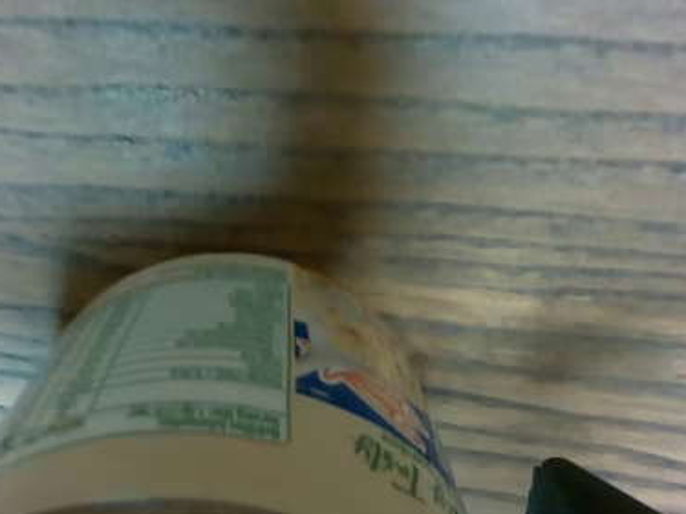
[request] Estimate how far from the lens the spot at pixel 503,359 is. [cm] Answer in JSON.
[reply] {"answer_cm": 11.1}
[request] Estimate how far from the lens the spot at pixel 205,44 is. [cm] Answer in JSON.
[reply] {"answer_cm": 8.7}
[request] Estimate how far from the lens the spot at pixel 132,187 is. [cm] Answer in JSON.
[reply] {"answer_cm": 9.3}
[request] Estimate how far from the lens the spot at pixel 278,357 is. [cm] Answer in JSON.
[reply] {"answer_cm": 7.2}
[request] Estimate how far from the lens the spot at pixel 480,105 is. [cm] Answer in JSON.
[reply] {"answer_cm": 9.4}
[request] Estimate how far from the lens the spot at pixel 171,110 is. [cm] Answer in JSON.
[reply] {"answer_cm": 9.0}
